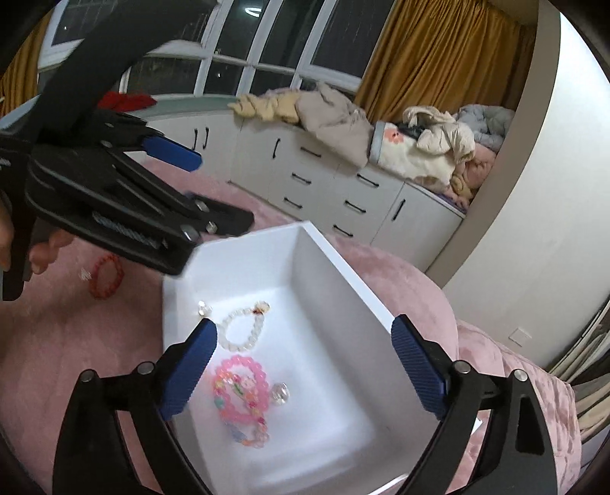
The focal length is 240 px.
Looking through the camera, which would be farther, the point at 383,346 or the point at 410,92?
the point at 410,92

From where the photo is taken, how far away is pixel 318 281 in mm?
269

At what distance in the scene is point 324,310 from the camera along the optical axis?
0.878ft

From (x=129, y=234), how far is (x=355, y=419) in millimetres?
242

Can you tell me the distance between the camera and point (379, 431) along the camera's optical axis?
0.571 feet

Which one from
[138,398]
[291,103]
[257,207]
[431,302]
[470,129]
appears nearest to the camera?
[138,398]

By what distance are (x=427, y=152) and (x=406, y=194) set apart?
249 mm

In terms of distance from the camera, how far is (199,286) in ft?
0.902

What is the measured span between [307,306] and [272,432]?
167 millimetres

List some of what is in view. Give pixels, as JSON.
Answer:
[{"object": "clear crystal", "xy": [281, 393]}, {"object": "red bracelet", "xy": [107, 276]}]

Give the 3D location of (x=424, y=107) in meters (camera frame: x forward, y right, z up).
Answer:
(1.080, 0.729, 0.881)

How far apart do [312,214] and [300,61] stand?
4.405 feet

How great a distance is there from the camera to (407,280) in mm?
341

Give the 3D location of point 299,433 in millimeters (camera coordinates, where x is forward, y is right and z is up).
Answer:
(176, -5, -174)

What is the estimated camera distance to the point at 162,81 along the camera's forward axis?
3.571 feet

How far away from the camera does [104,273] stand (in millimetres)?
244

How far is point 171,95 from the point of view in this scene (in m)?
1.235

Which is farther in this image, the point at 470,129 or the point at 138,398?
the point at 470,129
